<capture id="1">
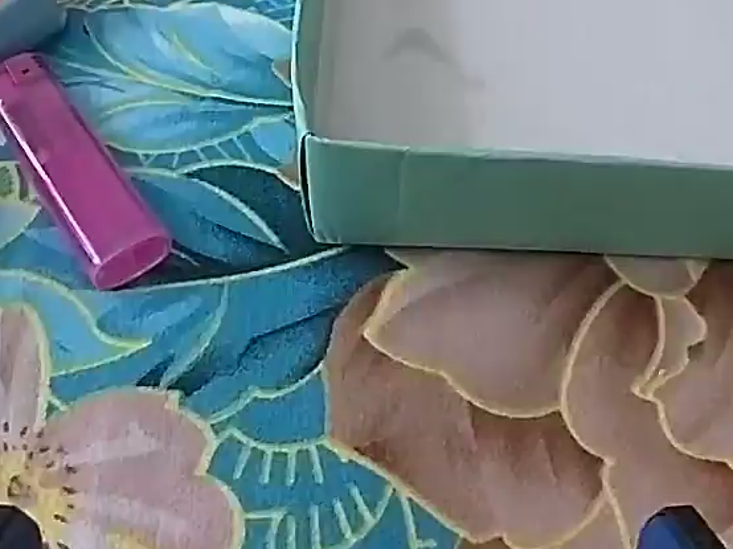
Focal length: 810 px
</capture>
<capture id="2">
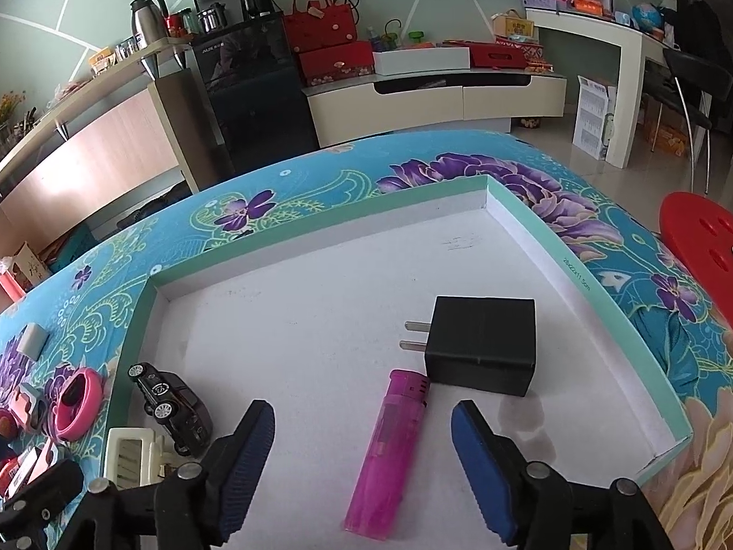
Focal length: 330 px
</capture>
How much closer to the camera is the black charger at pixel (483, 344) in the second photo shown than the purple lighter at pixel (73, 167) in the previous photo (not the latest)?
1.6 in
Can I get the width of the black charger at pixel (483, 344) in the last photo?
1.7 in
